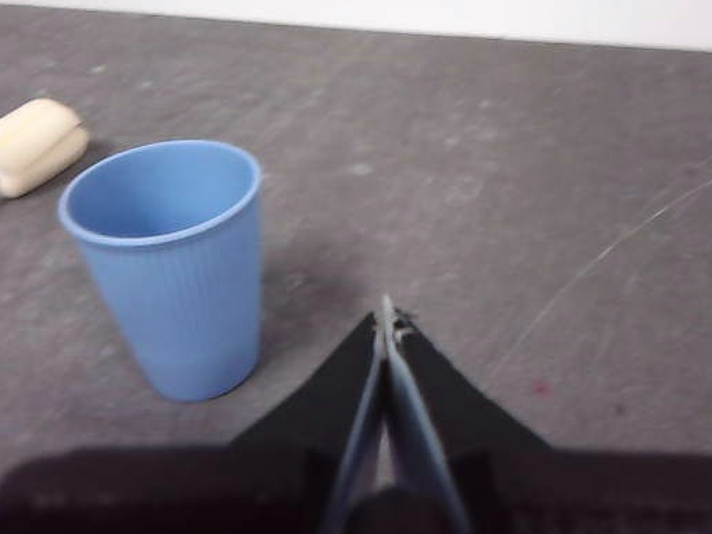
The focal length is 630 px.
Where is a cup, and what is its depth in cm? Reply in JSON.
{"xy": [174, 263], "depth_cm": 25.3}
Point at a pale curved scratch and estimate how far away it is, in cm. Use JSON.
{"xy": [612, 246], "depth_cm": 40.4}
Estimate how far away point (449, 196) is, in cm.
45.7
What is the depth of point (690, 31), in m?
0.68
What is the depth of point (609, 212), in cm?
43.6
